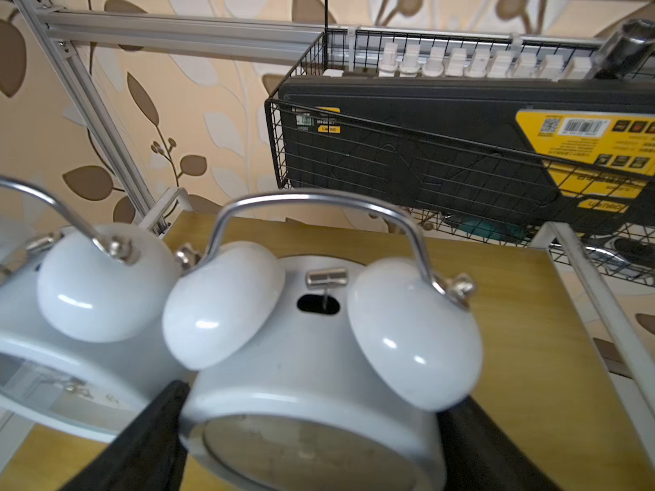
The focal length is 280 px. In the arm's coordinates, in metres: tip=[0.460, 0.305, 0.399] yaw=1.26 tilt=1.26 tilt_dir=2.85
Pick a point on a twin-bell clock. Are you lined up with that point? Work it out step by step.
Twin-bell clock: pixel (309, 339)
Going straight down, the gripper lands at: (306, 397)
Error right in the picture ≈ 0.003 m
Error up in the picture ≈ 0.001 m
Picture right, in the arm's axes = (cos(yaw), sin(yaw)) = (cos(1.26), sin(1.26)) = (0.306, 0.952)
Picture up, in the arm's axes = (-sin(yaw), cos(yaw)) = (-0.952, 0.306)
Move = error right * picture right + error up * picture up = 0.003 * (0.306, 0.952) + 0.001 * (-0.952, 0.306) = (0.000, 0.003) m
Goal = tip + move = (0.460, 0.305) + (0.000, 0.003) = (0.460, 0.308) m
Distance to move = sqrt(0.000^2 + 0.003^2) = 0.003 m
Lined up (within 0.02 m)? 0.003 < 0.02, so yes
